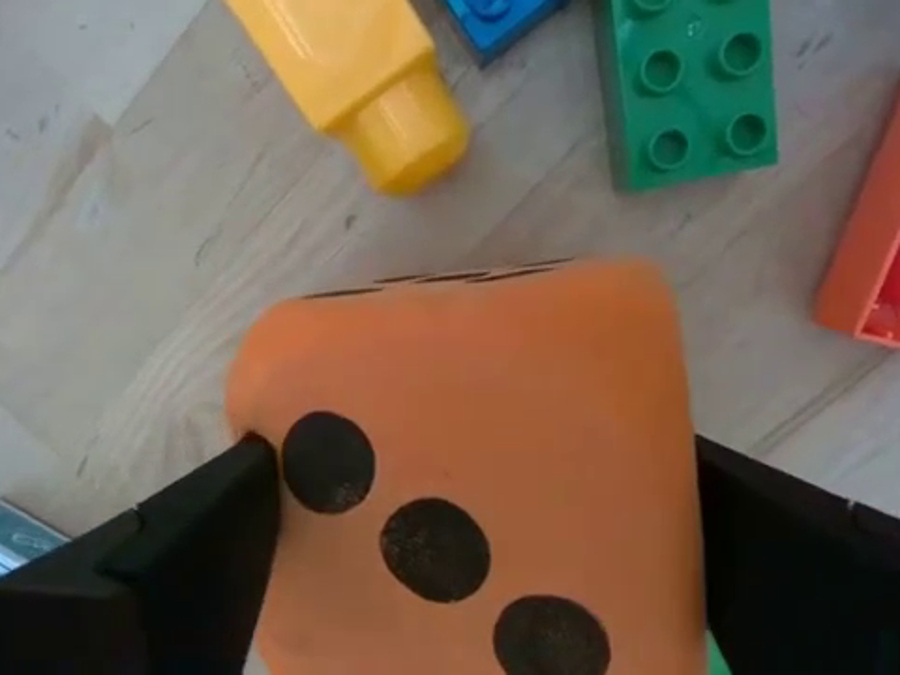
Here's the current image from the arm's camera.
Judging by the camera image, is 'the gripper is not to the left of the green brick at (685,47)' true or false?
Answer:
False
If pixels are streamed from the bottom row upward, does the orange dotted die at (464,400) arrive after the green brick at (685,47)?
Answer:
No
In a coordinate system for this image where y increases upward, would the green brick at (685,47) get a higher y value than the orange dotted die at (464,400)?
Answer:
Yes
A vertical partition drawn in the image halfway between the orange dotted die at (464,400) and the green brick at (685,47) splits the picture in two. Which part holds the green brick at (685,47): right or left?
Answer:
Right
